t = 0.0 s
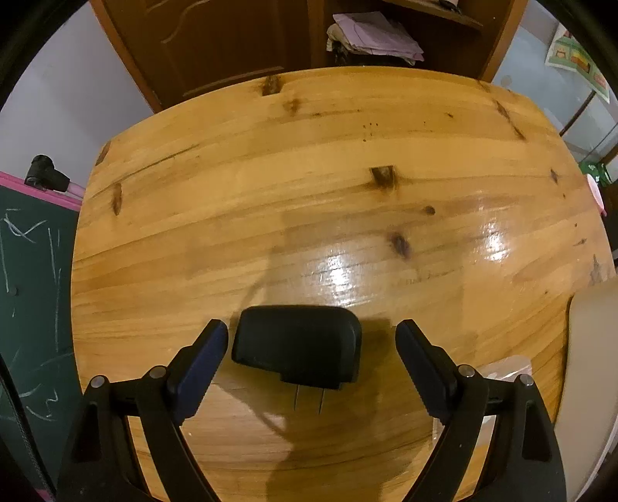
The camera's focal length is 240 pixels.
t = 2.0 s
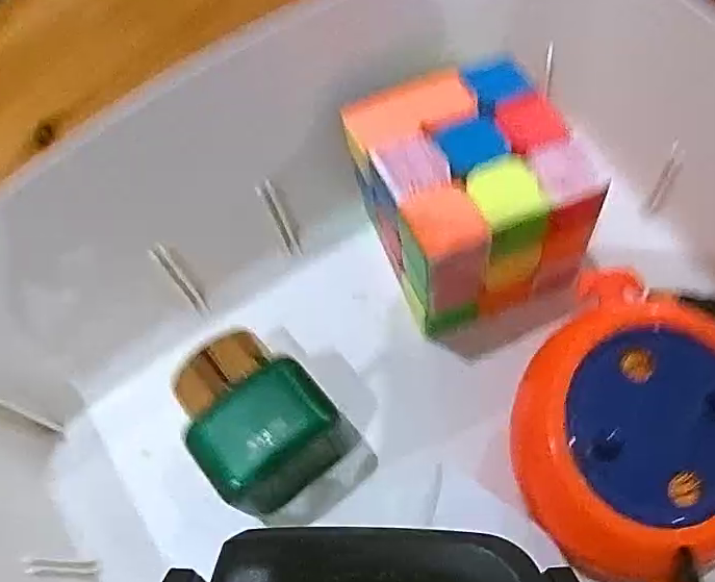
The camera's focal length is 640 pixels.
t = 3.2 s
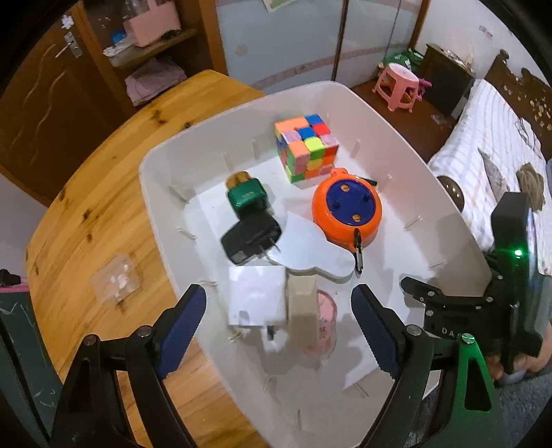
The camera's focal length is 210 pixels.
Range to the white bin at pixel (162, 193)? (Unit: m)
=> 0.198 metres.
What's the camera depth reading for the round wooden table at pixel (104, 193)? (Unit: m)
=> 0.270 metres.
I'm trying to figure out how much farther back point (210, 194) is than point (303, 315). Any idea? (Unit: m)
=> 0.097 metres.
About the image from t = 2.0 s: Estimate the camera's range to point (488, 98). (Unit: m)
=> 0.178 metres.
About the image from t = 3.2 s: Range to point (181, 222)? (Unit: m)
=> 0.224 metres.
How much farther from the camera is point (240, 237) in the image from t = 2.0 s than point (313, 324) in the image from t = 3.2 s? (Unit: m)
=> 0.052 metres.
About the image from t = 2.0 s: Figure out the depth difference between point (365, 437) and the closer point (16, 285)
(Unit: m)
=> 0.029 metres.
